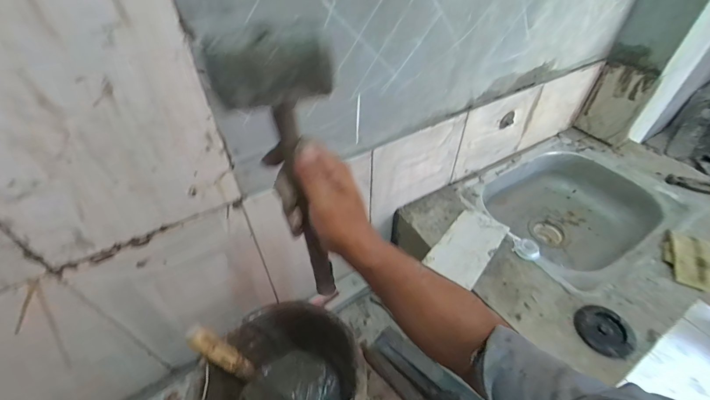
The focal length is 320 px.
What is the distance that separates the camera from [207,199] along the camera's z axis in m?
0.485

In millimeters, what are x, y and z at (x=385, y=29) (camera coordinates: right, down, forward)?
(45, -256, 487)

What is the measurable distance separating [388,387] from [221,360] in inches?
13.97

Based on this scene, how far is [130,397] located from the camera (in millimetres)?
687

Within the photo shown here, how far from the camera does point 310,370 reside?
0.666 meters

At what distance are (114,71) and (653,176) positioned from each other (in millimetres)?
1176

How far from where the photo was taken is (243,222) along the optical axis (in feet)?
1.798

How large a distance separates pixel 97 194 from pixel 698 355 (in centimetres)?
216.5

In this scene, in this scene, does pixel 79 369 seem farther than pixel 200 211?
Yes

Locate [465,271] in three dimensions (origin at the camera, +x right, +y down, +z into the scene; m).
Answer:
(0.226, 0.147, 0.665)

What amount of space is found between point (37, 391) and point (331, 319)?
47.3cm

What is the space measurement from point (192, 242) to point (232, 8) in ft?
1.133

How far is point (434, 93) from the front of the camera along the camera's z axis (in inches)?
25.29

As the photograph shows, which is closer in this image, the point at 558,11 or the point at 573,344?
the point at 573,344

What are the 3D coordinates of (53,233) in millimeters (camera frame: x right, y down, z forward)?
(-368, 41, 396)

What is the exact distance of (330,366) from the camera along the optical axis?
66.3 centimetres

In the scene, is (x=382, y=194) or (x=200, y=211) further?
(x=382, y=194)

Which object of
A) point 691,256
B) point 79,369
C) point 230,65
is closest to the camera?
point 230,65

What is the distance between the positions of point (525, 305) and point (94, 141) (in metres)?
0.713

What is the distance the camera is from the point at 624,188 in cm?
89.5

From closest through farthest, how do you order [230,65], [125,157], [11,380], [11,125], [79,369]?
[230,65] < [11,125] < [125,157] < [11,380] < [79,369]

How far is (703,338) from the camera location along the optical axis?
1.475 metres

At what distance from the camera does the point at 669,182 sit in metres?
0.845
